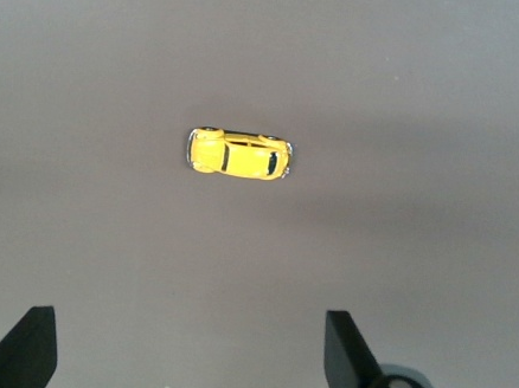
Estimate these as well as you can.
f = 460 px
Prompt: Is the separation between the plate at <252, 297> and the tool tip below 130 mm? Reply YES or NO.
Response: I'd need a view that shows the plate, and this one doesn't.

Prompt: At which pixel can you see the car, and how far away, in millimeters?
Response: <241, 155>, 474 mm

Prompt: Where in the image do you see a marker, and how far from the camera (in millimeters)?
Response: I can't see the marker here.

